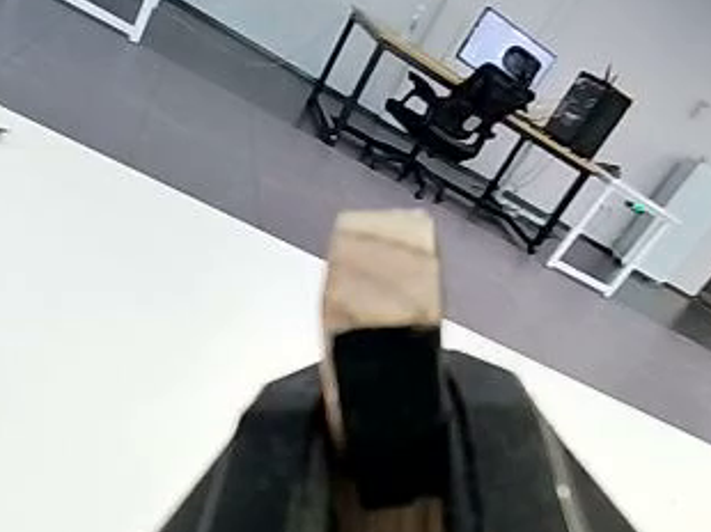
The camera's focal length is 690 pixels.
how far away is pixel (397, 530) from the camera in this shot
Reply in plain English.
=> The estimated depth of pixel (397, 530) from the camera is 7.8 centimeters.
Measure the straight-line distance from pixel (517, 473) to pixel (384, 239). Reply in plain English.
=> As the crow flies, pixel (517, 473) to pixel (384, 239) is 3.0 centimeters.
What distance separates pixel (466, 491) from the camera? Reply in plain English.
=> The distance from the camera to pixel (466, 491) is 6.6 centimeters.
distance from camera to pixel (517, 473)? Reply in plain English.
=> The estimated depth of pixel (517, 473) from the camera is 6.6 centimeters.
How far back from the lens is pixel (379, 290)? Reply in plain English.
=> Relative to the camera, pixel (379, 290) sits at a depth of 7.2 centimeters.
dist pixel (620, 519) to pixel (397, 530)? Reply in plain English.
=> Pixel (397, 530) lies at a distance from pixel (620, 519) of about 2.6 centimeters.
